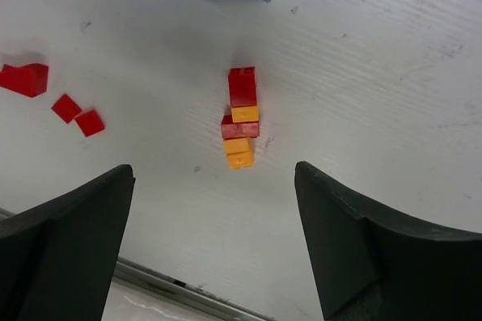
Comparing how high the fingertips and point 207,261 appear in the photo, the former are higher.
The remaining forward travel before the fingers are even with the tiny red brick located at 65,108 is 7.4 cm.
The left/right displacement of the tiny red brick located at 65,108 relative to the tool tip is 10.6 cm to the left.
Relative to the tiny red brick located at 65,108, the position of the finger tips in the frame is lower.
